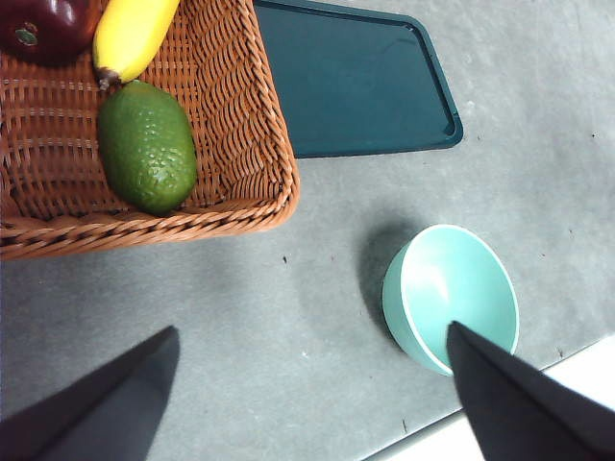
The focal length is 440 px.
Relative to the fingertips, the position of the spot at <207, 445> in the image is lower.
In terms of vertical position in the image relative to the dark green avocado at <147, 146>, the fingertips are further down.
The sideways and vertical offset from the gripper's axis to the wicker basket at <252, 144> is 0.045 meters to the left and 0.021 meters up.
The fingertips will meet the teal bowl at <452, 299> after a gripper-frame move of 0.128 meters to the right, 0.133 meters down and 0.257 meters forward.
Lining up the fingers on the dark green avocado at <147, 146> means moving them 0.097 meters to the left and 0.029 meters up.
